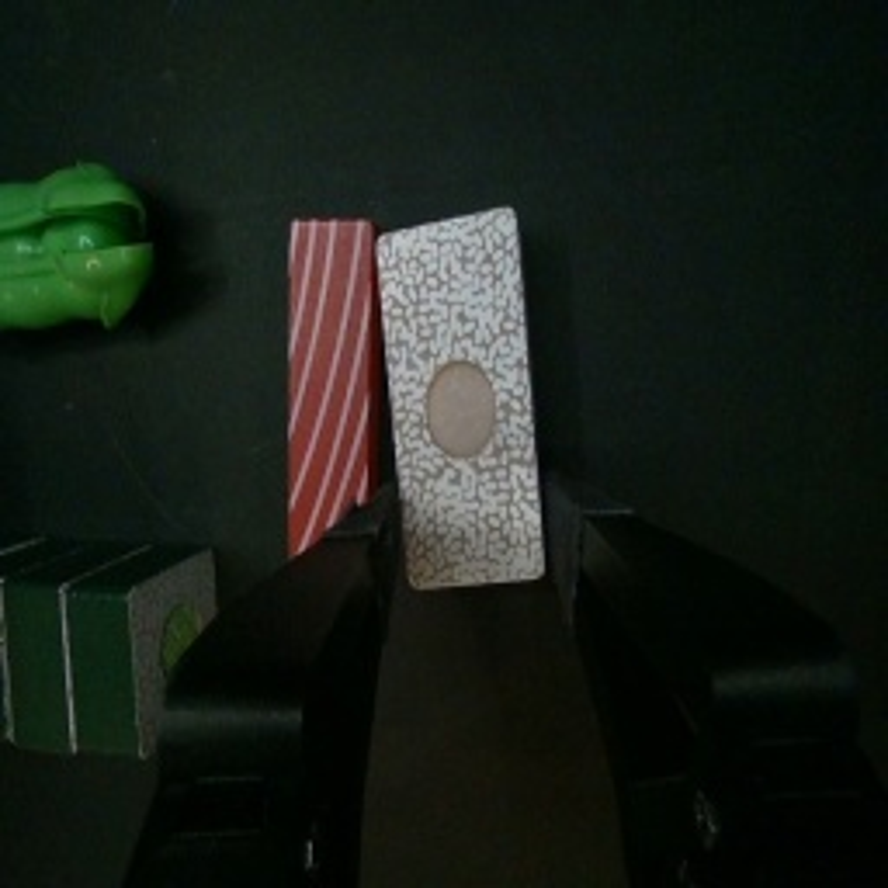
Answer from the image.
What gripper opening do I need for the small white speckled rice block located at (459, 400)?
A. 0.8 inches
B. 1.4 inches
B
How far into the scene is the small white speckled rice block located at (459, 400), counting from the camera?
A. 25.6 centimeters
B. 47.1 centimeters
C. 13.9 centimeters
C
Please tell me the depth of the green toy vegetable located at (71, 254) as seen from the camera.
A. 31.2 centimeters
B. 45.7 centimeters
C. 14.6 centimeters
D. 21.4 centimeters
C
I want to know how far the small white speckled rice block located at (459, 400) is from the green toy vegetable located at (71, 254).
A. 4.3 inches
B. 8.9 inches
A
